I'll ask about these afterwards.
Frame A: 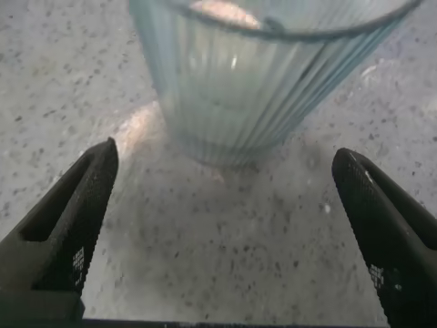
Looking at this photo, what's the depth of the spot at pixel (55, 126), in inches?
about 6.2 in
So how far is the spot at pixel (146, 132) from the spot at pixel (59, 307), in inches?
about 4.5 in
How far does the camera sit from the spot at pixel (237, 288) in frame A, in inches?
about 5.7 in
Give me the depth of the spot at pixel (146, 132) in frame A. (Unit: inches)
about 6.4 in
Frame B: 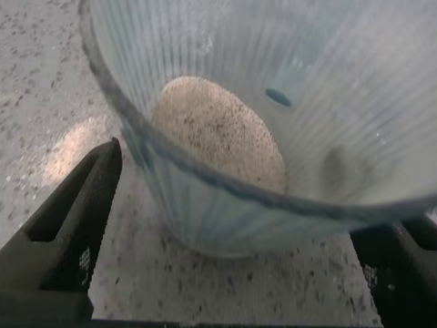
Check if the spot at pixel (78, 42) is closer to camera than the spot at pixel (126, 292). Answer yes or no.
no
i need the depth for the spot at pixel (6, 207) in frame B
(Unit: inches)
about 5.2 in
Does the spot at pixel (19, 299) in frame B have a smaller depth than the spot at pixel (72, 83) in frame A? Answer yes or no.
yes
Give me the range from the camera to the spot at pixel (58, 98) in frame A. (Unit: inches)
about 6.4 in
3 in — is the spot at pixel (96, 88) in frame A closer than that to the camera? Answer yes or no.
no
